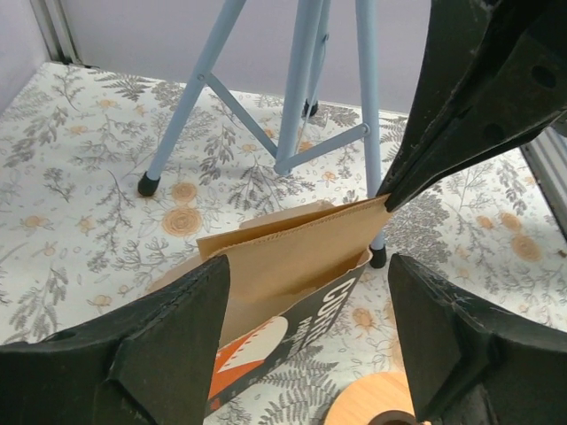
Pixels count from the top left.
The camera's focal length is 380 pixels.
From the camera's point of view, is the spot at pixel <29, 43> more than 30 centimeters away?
Yes
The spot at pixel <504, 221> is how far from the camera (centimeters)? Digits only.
47
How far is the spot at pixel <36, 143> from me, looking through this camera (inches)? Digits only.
18
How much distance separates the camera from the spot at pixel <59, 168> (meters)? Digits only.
0.43
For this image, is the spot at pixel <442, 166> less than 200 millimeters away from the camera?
Yes
